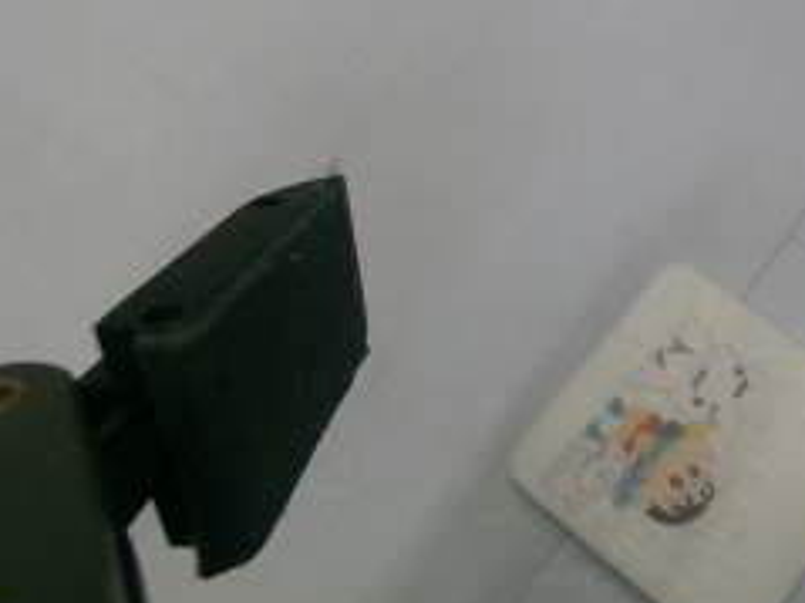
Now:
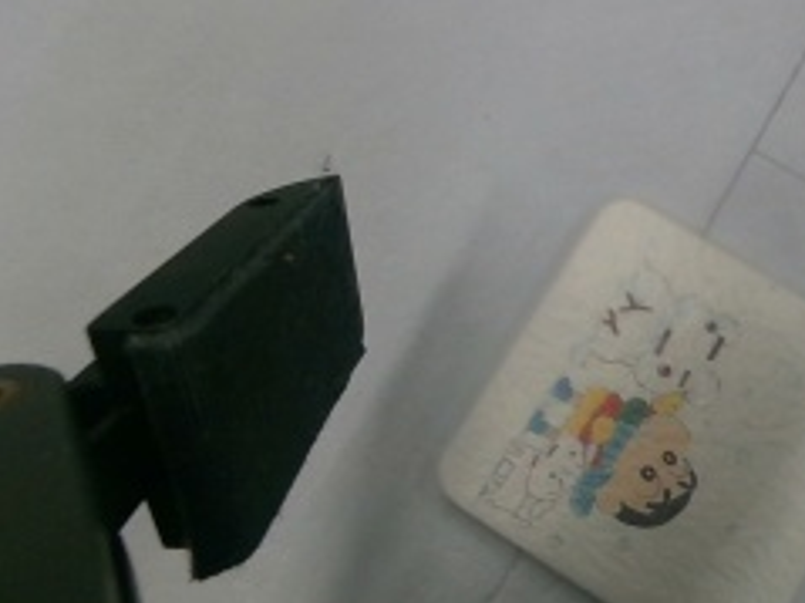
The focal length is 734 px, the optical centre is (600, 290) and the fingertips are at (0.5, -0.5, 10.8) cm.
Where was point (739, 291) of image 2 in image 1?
[765, 346]
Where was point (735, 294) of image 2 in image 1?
[762, 348]
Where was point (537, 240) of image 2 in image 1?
[608, 289]
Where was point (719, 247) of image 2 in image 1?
[753, 310]
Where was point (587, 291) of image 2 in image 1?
[643, 332]
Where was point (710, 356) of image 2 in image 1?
[736, 395]
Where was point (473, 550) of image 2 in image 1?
[529, 528]
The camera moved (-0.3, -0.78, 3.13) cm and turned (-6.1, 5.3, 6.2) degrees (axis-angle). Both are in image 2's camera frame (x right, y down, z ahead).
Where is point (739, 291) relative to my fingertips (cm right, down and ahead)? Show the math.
Same point in image 1: (765, 346)
Lens distortion: small
Corrected for the turn = (765, 346) rotated by (6.1, -5.3, -6.2) degrees = (696, 253)
Parallax in x = 696 - 739 = -43 px
Pixels from centre = 696 - 600 = 96 px
Depth = (focal length · move right - pixels from centre · move ahead) / parallax = (734 · (-0.3) - 96 · 3.13) / (-43) = (-220.2 - 300.48) / (-43) = -520.68 / (-43) = 12.1 cm
Right of the camera = (x - centre x) · depth / focal length = (739 - 600) · 12.1 / 734 = 2.3 cm
Down from the camera = (y - centre y) · depth / focal length = (291 - 290) · 12.1 / 734 = 0.0 cm
Offset = (right, down, depth) - fingertips = (2.3, 0.0, 12.1) - (0.5, -0.5, 10.8) = (1.8, 0.5, 1.3) cm
Between the fingers? maybe
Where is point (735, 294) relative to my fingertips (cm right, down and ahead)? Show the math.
Same point in image 1: (762, 348)
Lens distortion: small
Corrected for the turn = (762, 348) rotated by (6.1, -5.3, -6.2) degrees = (693, 256)
Parallax in x = 693 - 735 = -42 px
Pixels from centre = 693 - 600 = 93 px
Depth = (focal length · move right - pixels from centre · move ahead) / parallax = (734 · (-0.3) - 93 · 3.13) / (-42) = (-220.2 - 291.09) / (-42) = -511.29 / (-42) = 12.2 cm
Right of the camera = (x - centre x) · depth / focal length = (735 - 600) · 12.2 / 734 = 2.2 cm
Down from the camera = (y - centre y) · depth / focal length = (294 - 290) · 12.2 / 734 = 0.1 cm
Offset = (right, down, depth) - fingertips = (2.2, 0.1, 12.2) - (0.5, -0.5, 10.8) = (1.7, 0.6, 1.4) cm
Between the fingers? maybe
